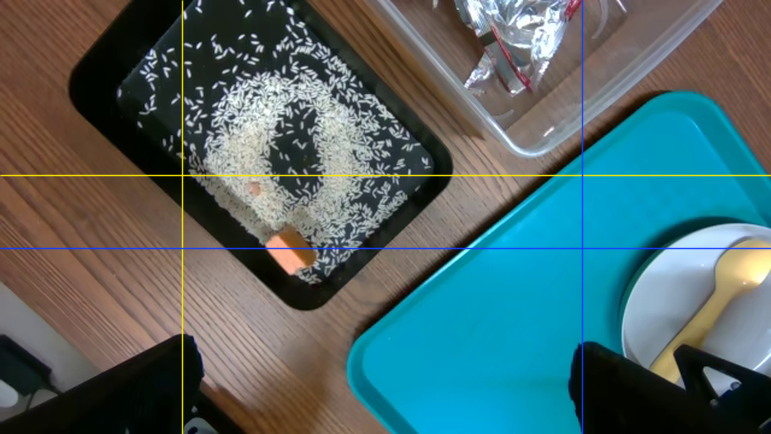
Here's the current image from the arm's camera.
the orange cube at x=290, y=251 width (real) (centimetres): 4
